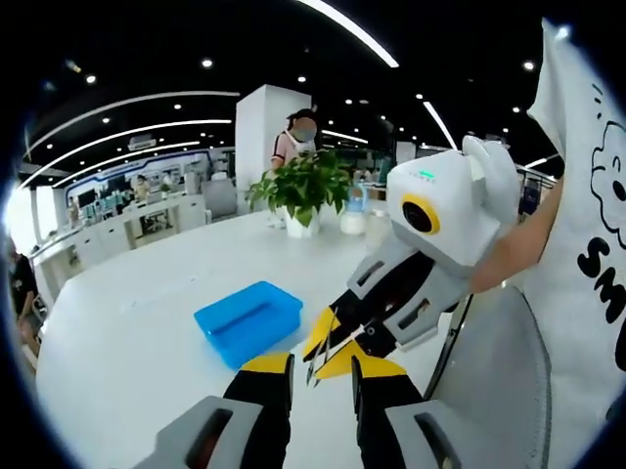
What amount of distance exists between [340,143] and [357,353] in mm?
5342

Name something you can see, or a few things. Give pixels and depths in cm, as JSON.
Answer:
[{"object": "potted plant", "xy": [304, 191], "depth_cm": 63.9}]

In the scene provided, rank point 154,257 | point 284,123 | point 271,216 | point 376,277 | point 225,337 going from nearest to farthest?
point 376,277, point 225,337, point 154,257, point 271,216, point 284,123

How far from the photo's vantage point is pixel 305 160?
0.717 meters

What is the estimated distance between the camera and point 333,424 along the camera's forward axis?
197 millimetres

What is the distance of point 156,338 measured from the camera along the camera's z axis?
0.285 m

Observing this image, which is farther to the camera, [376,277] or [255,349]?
[255,349]

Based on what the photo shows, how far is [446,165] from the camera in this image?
9.4 cm

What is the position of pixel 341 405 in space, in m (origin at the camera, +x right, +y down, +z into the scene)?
(0.023, 0.206, 0.225)

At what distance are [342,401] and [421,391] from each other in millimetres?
117

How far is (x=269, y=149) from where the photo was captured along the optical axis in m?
2.637

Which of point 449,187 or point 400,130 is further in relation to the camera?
point 400,130

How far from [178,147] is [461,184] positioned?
6067 mm

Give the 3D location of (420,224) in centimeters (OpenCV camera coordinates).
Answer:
(5.7, -1.7, 11.4)

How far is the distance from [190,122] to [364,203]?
4.669 metres

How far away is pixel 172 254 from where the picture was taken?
2.112ft

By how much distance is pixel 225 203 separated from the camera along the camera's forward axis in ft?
7.563

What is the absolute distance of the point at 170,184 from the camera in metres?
3.472
